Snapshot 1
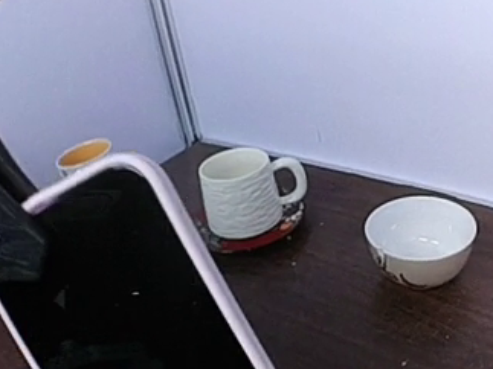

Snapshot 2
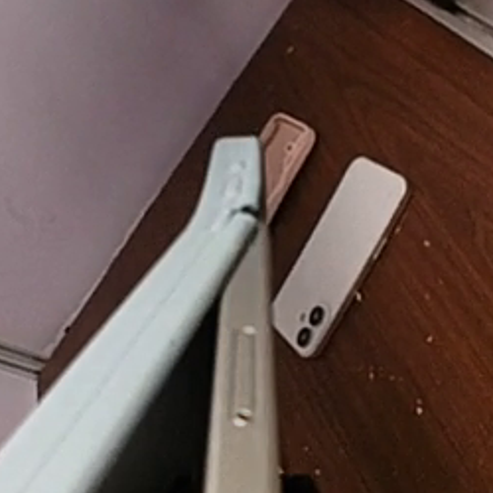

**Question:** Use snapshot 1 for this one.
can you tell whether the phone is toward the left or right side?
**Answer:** Left.

